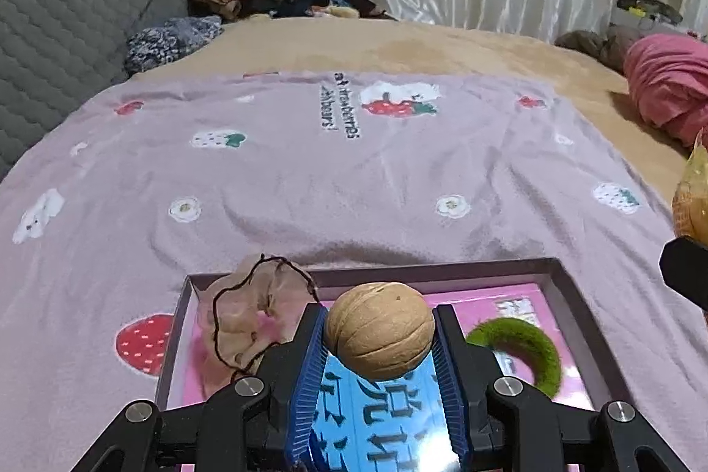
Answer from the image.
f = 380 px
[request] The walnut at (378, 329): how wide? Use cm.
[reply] 3.0 cm.
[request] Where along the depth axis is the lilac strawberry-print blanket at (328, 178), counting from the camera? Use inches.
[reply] 16.0 in.
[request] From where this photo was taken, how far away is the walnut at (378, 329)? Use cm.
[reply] 10.1 cm.
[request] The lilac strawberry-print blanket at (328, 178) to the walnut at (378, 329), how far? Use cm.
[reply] 31.9 cm.
